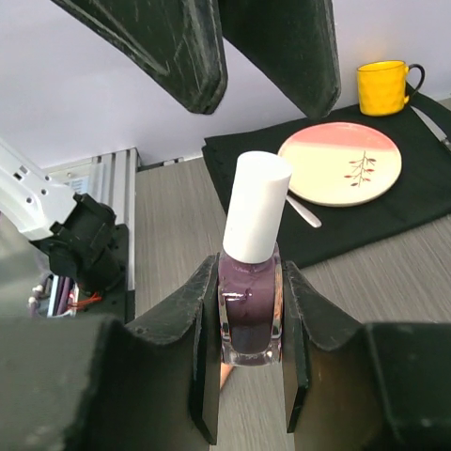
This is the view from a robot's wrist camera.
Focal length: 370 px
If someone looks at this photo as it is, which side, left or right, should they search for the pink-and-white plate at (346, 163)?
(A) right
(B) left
(A)
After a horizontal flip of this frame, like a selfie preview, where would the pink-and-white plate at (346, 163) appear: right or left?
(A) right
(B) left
(B)
